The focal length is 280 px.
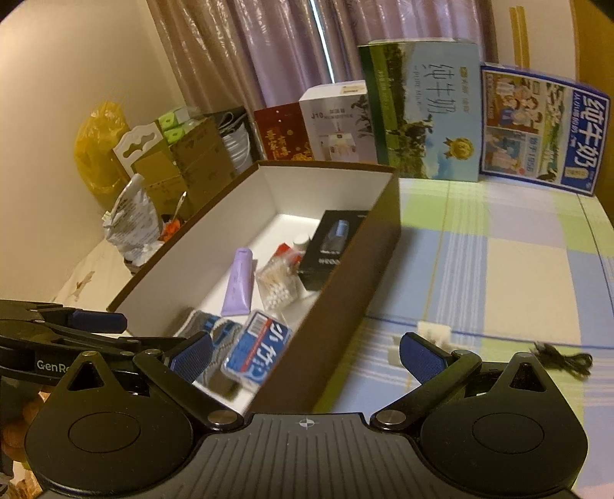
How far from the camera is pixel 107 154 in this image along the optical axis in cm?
108.9

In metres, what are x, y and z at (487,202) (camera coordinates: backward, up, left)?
(-0.425, 0.110, -0.317)

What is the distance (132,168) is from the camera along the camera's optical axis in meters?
1.053

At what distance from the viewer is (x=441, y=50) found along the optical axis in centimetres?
31.7

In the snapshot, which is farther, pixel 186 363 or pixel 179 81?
pixel 179 81

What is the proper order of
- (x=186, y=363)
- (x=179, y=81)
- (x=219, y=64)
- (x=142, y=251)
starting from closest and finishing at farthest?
(x=186, y=363) < (x=142, y=251) < (x=219, y=64) < (x=179, y=81)

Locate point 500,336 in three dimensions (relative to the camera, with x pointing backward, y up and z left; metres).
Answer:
(-0.270, -0.082, -0.224)

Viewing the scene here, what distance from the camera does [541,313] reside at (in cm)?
26.6

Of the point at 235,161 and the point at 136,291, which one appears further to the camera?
the point at 235,161

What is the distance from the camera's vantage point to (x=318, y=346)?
24.8cm

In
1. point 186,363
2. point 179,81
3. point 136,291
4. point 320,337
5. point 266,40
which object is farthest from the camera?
point 179,81

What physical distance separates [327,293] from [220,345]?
16.8 centimetres

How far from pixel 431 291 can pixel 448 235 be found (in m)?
0.111

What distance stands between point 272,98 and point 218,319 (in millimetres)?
1439

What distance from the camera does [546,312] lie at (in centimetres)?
26.4

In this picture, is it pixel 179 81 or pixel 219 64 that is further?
pixel 179 81

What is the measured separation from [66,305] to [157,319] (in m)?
1.185

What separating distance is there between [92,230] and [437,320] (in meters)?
1.729

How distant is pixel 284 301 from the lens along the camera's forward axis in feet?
1.084

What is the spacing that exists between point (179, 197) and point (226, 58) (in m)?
0.876

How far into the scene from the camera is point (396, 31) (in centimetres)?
91.4

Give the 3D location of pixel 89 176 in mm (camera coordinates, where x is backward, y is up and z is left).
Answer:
(-1134, 465, 1134)

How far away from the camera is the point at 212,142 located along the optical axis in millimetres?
1230
